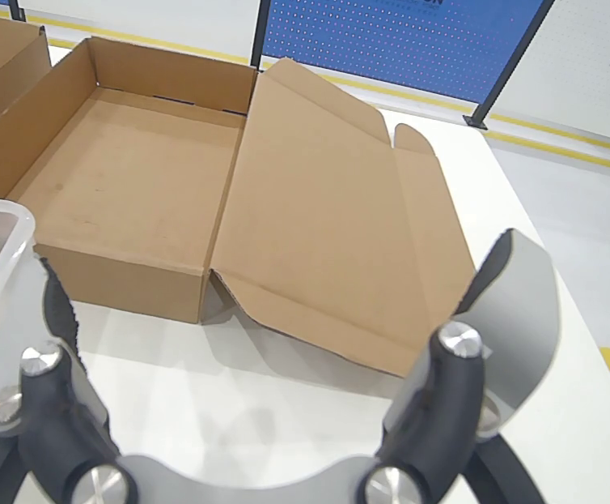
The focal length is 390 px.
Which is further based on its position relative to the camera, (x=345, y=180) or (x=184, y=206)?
(x=345, y=180)

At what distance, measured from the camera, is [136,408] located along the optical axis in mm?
251

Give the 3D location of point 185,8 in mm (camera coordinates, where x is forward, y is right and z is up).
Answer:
(2069, -669, 1391)

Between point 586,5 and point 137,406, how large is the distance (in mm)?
2782

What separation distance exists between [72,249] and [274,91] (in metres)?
0.302

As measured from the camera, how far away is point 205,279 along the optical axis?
10.14 inches

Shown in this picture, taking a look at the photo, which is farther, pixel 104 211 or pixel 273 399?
pixel 104 211

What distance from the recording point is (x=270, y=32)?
218.1cm

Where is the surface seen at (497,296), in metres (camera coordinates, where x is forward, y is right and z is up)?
(0.096, 0.045, -0.010)

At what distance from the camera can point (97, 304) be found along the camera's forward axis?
0.286 metres

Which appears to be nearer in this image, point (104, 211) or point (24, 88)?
point (104, 211)

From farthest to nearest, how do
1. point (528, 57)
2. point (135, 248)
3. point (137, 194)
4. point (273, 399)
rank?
point (528, 57) → point (137, 194) → point (135, 248) → point (273, 399)

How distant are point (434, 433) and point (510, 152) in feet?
8.587

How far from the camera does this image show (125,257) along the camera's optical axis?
0.247 meters

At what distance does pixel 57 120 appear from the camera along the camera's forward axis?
1.277 ft

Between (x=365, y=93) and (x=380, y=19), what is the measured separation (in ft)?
1.353

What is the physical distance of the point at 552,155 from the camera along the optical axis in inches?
96.05

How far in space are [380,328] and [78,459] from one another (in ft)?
0.892

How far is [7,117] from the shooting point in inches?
12.16

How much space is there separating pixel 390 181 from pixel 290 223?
0.612ft

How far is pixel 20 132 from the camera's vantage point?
330mm

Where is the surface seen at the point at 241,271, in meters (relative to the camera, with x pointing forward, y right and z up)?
(0.267, -0.043, -0.014)

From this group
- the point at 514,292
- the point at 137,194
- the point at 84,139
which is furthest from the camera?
the point at 84,139
